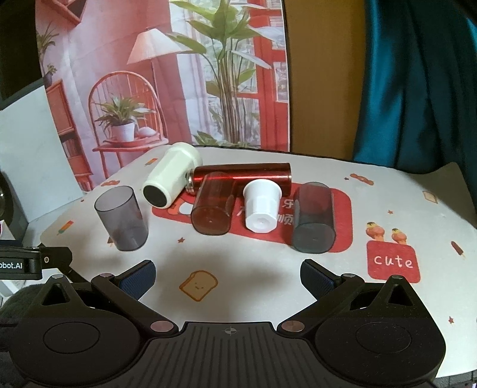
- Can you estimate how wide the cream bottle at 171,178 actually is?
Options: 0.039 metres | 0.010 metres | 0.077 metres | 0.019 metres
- 0.077 metres
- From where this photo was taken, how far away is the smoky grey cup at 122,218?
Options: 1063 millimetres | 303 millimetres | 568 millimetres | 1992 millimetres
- 303 millimetres
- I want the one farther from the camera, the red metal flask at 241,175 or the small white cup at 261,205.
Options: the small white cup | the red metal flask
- the red metal flask
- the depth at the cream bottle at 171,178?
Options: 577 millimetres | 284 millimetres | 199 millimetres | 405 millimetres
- 405 millimetres
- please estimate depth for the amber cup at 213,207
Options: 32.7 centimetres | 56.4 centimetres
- 32.7 centimetres
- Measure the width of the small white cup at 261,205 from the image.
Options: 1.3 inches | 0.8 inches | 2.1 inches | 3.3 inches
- 2.1 inches
